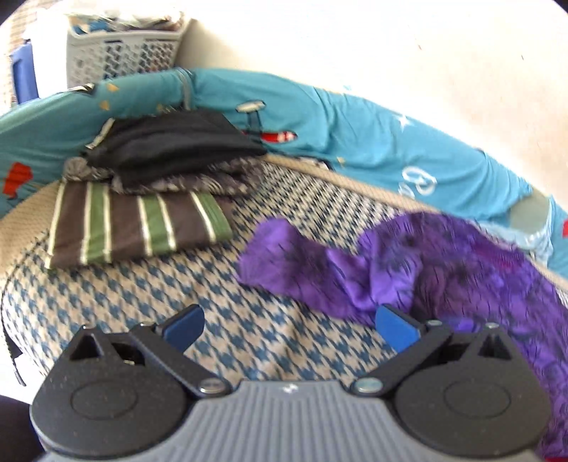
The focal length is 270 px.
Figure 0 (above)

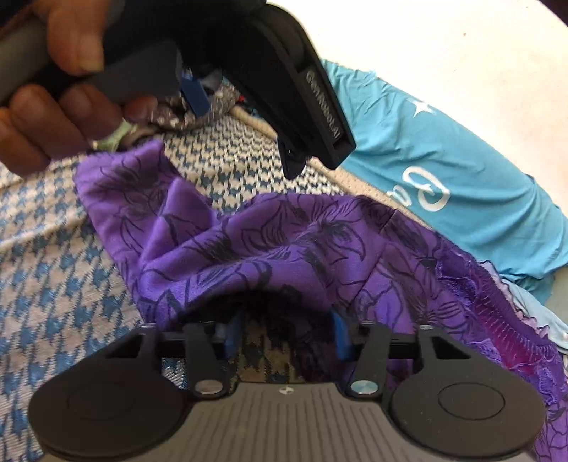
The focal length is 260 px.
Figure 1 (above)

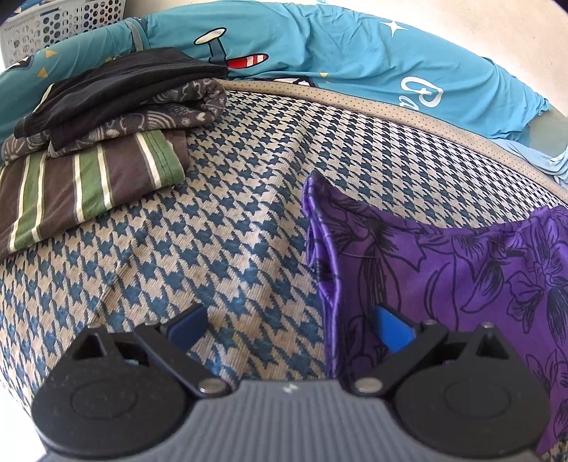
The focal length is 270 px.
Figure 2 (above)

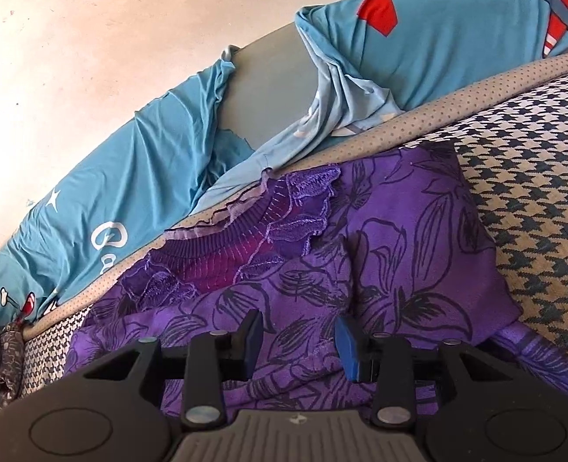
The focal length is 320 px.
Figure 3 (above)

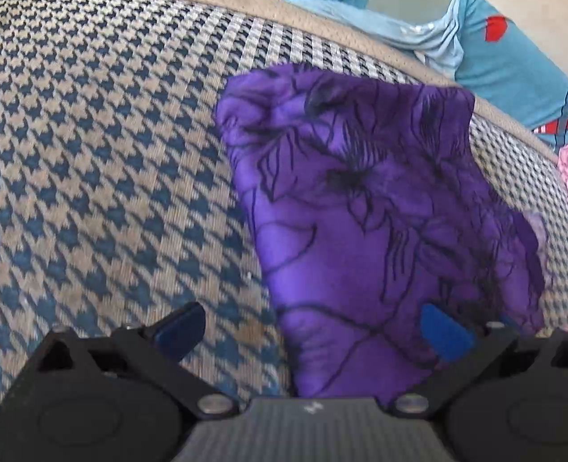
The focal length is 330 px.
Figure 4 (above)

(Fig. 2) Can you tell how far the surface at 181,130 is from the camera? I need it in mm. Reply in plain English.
The estimated depth of the surface at 181,130 from the camera is 274 mm.

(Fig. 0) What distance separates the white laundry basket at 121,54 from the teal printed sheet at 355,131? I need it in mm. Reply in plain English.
The direct distance between the white laundry basket at 121,54 and the teal printed sheet at 355,131 works out to 556 mm.

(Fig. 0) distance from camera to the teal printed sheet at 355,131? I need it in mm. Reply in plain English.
In camera coordinates, the teal printed sheet at 355,131 has a depth of 498 mm.

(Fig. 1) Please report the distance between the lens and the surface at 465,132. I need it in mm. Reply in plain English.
The camera sees the surface at 465,132 at a depth of 294 mm.

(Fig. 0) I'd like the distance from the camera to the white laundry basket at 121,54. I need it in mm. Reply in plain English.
The white laundry basket at 121,54 has a depth from the camera of 378 mm.

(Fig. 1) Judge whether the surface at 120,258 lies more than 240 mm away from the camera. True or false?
False.

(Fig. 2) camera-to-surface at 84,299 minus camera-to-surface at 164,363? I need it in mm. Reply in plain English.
Seen from the camera, the surface at 84,299 lies further off than the surface at 164,363 by about 74 mm.

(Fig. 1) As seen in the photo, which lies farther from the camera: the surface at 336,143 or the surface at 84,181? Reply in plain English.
Given the surface at 336,143 and the surface at 84,181, the farther one from the lens is the surface at 84,181.

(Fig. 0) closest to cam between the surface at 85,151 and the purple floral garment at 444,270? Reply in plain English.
Out of the surface at 85,151 and the purple floral garment at 444,270, closest to the camera is the surface at 85,151.

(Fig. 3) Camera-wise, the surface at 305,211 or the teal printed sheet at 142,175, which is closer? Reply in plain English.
Comparing the surface at 305,211 with the teal printed sheet at 142,175, the nearer to the camera is the surface at 305,211.

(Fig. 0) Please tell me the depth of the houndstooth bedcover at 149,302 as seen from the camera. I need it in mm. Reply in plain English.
The z-distance from the camera to the houndstooth bedcover at 149,302 is 232 mm.

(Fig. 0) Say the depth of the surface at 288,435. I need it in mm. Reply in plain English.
The distance from the camera to the surface at 288,435 comes out to 44 mm.

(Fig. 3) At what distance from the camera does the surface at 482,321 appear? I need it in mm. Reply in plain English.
The picture puts the surface at 482,321 at a depth of 130 mm.

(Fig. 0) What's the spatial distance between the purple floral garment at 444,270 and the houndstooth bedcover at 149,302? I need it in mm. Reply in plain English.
Going straight from the purple floral garment at 444,270 to the houndstooth bedcover at 149,302 covers 389 mm.

